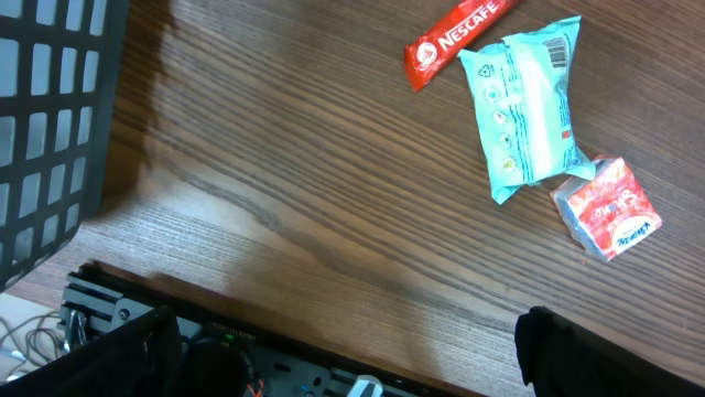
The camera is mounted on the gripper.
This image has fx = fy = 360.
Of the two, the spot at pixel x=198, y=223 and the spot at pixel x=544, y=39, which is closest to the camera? The spot at pixel x=544, y=39
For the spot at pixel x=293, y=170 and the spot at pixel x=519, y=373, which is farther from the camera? The spot at pixel x=519, y=373
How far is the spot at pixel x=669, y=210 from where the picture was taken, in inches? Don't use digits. Twelve inches
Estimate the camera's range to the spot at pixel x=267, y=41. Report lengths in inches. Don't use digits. Eleven inches
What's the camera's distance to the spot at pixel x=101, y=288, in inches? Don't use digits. Twelve inches
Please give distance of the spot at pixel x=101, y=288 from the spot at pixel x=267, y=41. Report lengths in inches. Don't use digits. Ten inches
